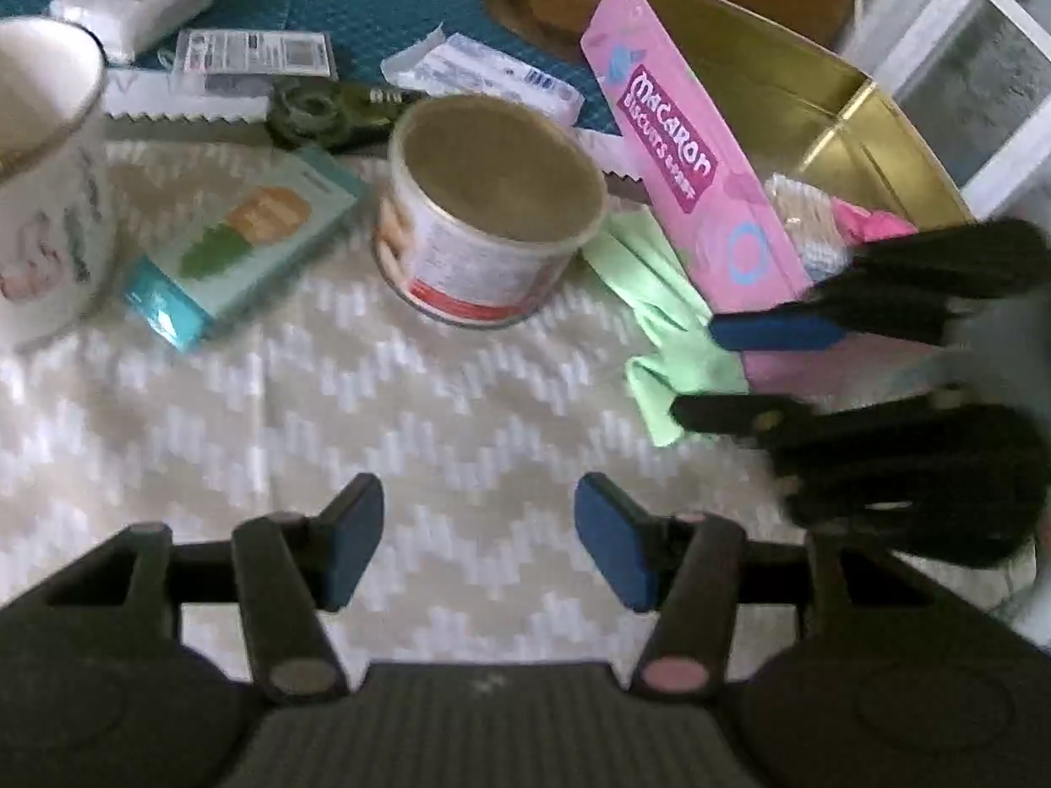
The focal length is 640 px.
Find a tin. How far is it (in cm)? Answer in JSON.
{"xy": [491, 213], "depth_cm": 22.0}
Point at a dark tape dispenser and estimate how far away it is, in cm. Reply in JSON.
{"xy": [322, 111], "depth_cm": 27.9}
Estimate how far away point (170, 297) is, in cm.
20.6
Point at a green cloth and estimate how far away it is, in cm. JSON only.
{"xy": [651, 344], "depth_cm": 28.3}
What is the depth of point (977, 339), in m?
0.149
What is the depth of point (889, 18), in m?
0.545
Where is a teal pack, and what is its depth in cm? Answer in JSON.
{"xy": [246, 251], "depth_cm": 22.6}
